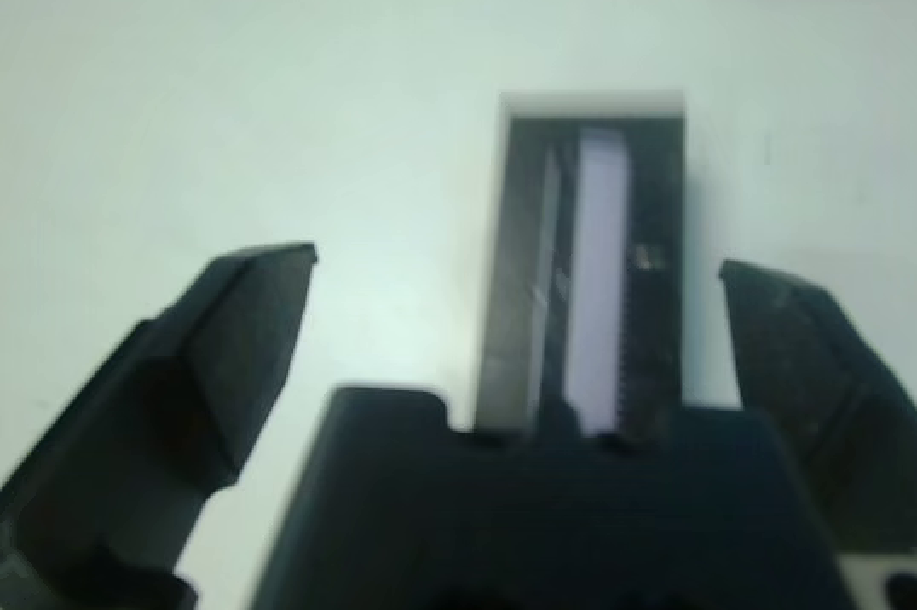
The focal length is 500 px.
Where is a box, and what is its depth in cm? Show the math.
Position in the image: (588, 253)
Endpoints: (493, 275), (681, 278)
Size in pixels = √((681 - 493)² + (278 - 275)²) = 188 px
True size ≈ 5.4 cm
Distance from the camera = focal length · true size / size in pixels = 500 · 5.4 / 188 = 14.4 cm
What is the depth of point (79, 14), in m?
0.249
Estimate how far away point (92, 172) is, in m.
0.220
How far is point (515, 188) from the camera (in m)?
0.159
